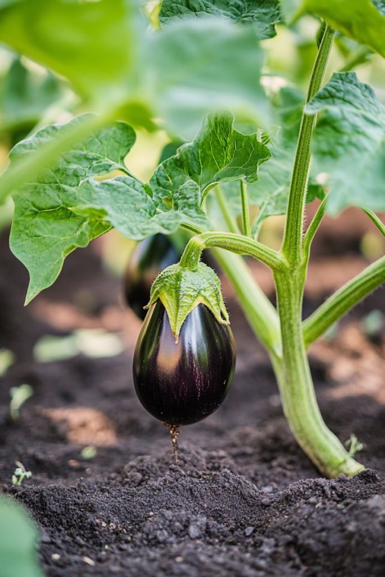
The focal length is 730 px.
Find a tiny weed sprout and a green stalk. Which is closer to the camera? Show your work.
Tiny weed sprout: at (18, 399), depth ≈ 96.5 cm
Green stalk: at (290, 309), depth ≈ 70.5 cm
Depths: 70.5 < 96.5
Answer: green stalk
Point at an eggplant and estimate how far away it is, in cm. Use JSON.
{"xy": [183, 365], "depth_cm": 63.1}
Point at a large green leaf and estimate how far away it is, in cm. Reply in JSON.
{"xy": [79, 201], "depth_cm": 65.6}
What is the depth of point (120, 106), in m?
0.48
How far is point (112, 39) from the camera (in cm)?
48.3
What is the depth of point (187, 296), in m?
0.62
